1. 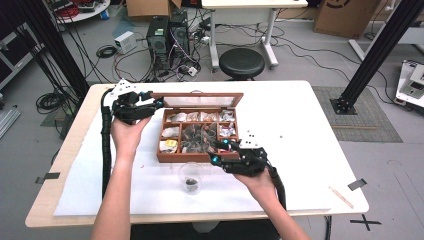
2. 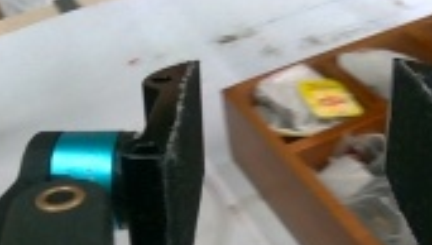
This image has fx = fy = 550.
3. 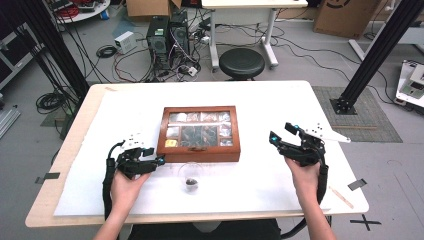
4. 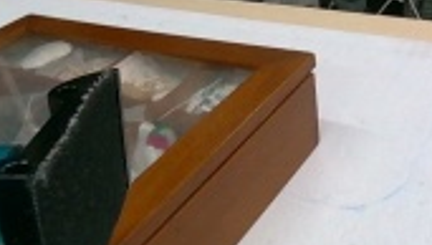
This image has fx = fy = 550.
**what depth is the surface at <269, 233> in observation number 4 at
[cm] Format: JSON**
{"value_cm": 28.8}

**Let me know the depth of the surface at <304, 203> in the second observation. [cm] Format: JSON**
{"value_cm": 25.1}

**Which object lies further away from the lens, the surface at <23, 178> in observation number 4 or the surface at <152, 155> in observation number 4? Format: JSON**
{"value": "surface at <152, 155> in observation number 4"}

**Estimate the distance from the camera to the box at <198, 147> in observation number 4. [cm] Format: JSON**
{"value_cm": 25.6}

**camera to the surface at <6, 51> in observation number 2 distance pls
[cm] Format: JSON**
{"value_cm": 48.8}

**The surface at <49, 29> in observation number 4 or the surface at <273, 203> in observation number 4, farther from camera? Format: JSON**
{"value": "surface at <49, 29> in observation number 4"}

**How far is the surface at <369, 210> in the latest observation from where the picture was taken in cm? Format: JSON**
{"value_cm": 28.7}

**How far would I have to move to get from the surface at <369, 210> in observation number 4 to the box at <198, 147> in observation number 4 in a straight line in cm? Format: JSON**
{"value_cm": 10.2}

